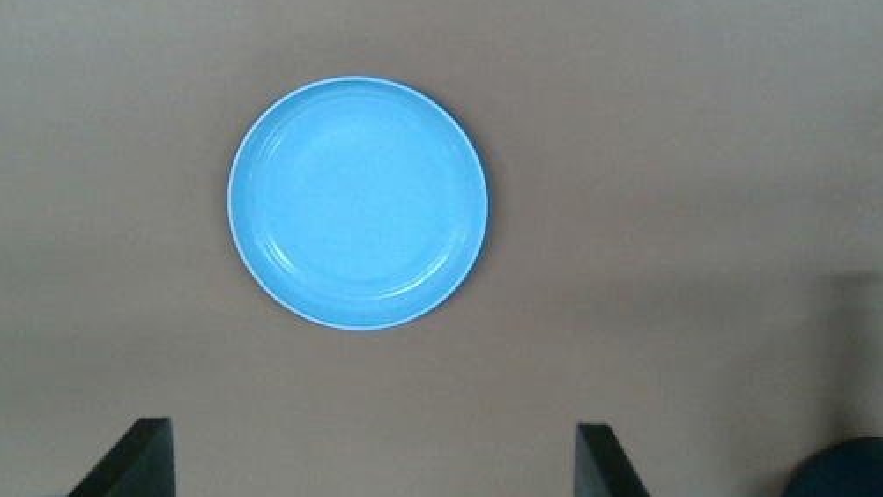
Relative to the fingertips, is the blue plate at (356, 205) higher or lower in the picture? The blue plate at (356, 205) is higher in the picture.
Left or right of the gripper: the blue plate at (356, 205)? The blue plate at (356, 205)? left.
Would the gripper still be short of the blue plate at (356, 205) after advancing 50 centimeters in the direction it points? no
